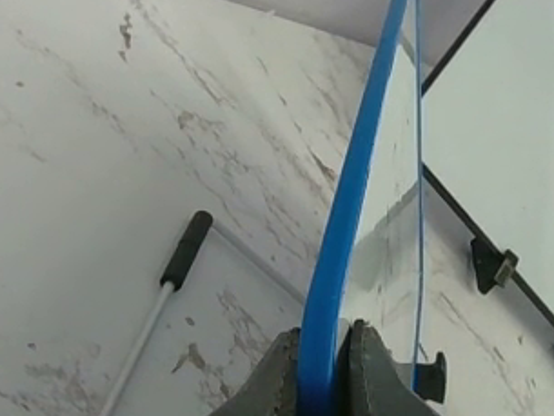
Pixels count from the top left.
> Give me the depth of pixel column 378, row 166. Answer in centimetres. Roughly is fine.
17 centimetres
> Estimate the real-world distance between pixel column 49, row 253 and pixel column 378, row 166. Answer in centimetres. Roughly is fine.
17 centimetres
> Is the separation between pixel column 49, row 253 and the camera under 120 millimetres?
no
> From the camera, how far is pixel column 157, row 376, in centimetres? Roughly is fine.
29 centimetres
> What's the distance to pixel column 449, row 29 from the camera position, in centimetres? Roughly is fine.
79 centimetres
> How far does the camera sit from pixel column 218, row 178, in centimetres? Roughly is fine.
40 centimetres
